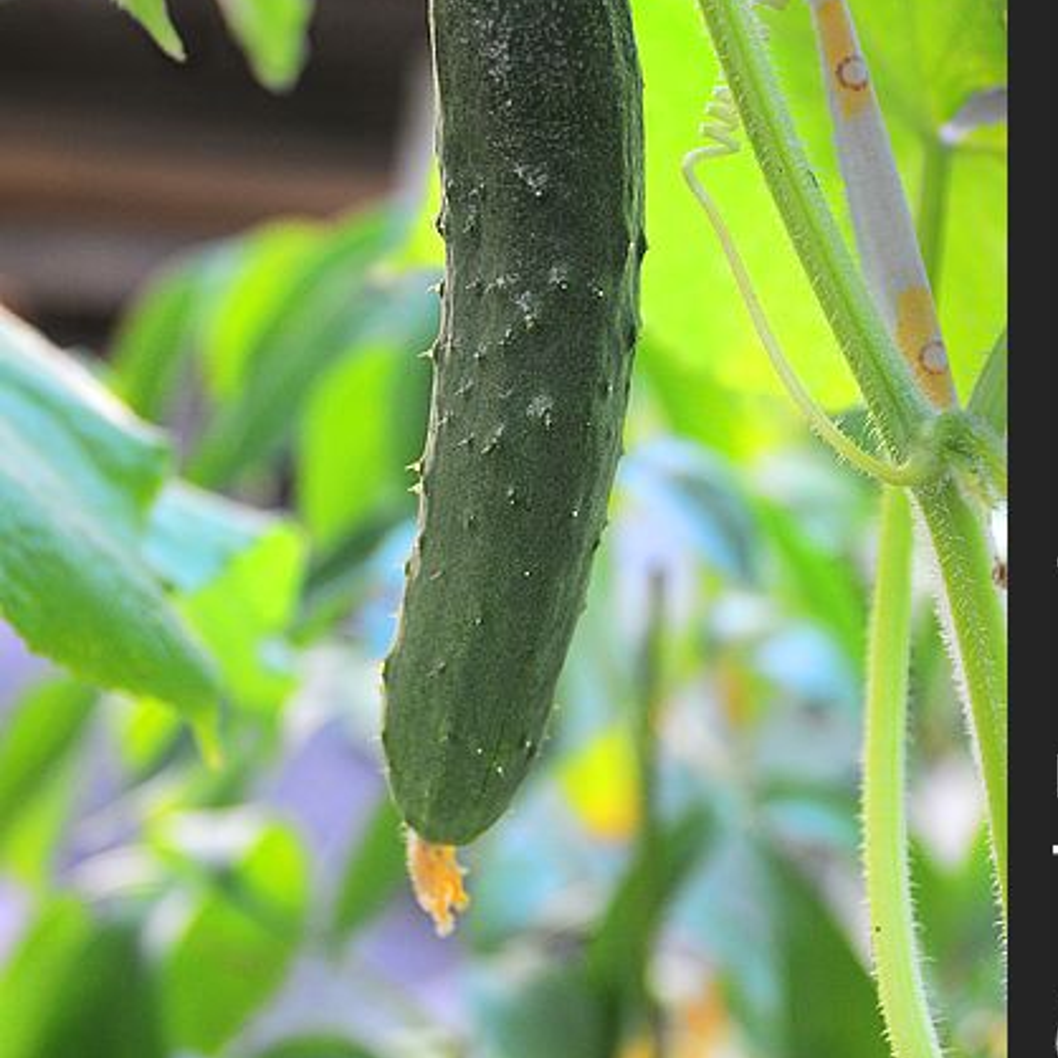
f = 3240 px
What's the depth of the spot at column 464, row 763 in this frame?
54.8 cm
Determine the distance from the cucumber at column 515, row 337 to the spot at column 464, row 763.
7.4 cm
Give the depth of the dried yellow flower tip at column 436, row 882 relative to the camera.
56.9 cm
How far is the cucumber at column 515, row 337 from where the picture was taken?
53.3 cm
